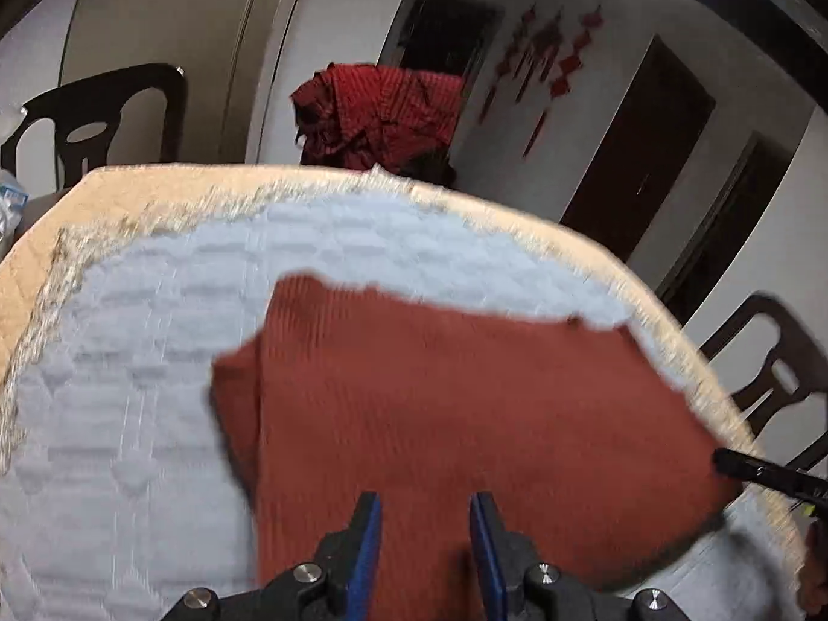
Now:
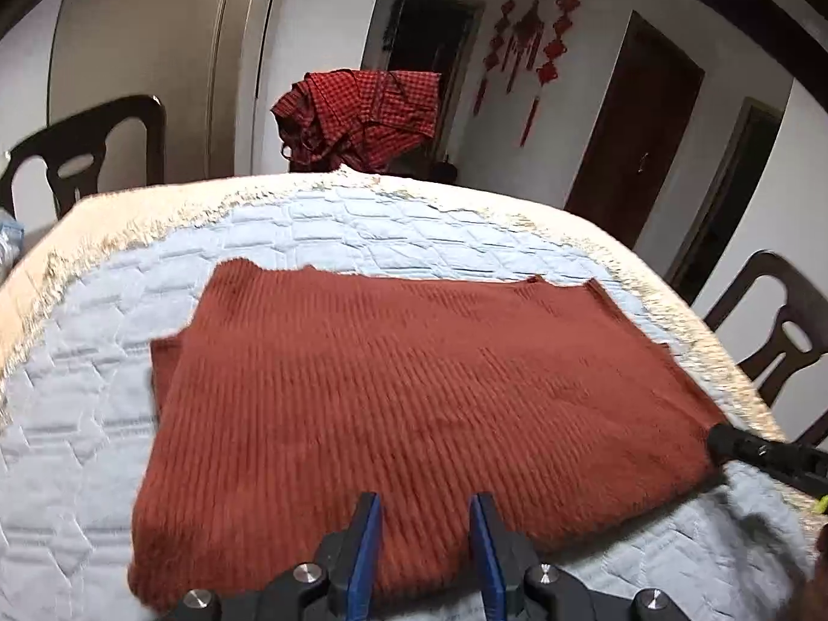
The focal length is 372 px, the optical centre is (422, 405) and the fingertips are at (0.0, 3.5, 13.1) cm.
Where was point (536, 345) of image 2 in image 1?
[576, 387]
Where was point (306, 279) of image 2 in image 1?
[375, 305]
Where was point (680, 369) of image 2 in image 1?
[690, 412]
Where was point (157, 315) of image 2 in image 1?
[203, 322]
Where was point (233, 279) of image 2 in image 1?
[301, 298]
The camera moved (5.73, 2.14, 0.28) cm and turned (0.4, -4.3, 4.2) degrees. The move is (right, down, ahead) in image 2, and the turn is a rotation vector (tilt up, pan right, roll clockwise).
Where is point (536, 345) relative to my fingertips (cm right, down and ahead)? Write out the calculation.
Match in image 1: (576, 387)
Lens distortion: too large to triangulate
Depth by eye ≈ 21.6 cm
Right of the camera ≈ 6.9 cm
Down from the camera ≈ -3.6 cm
Offset = (right, down, depth) - fingertips = (6.9, -3.6, 21.6) - (0.0, 3.5, 13.1) = (6.9, -7.1, 8.5) cm
Would the fingertips close on that exact spot? no
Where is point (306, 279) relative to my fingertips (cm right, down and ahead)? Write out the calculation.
Match in image 1: (375, 305)
Lens distortion: too large to triangulate
Depth by eye ≈ 21.9 cm
Right of the camera ≈ -7.4 cm
Down from the camera ≈ -8.0 cm
Offset = (right, down, depth) - fingertips = (-7.4, -8.0, 21.9) - (0.0, 3.5, 13.1) = (-7.4, -11.5, 8.8) cm
Would the fingertips close on that exact spot? no
